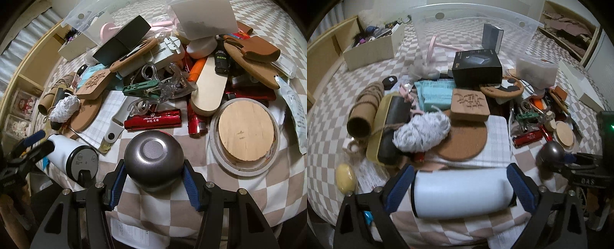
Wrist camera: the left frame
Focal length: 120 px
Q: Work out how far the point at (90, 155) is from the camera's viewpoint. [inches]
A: 6.2
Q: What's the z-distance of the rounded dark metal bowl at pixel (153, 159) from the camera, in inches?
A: 3.6
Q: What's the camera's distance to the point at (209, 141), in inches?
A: 4.7
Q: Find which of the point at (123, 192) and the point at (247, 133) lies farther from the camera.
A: point at (123, 192)
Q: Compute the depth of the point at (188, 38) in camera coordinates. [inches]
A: 4.5
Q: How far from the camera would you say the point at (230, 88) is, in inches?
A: 4.8
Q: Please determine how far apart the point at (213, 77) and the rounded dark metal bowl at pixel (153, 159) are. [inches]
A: 4.6
